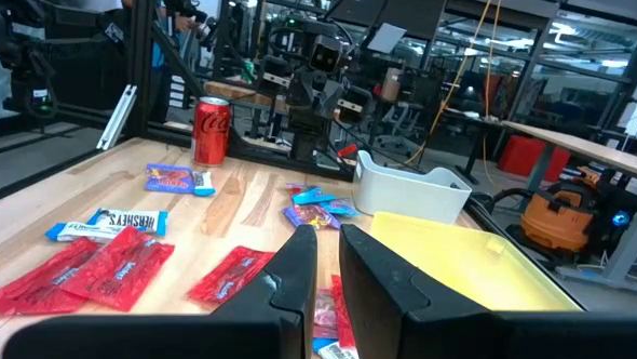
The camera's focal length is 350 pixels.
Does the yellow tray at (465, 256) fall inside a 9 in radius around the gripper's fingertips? no
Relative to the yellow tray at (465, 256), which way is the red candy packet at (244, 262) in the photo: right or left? left
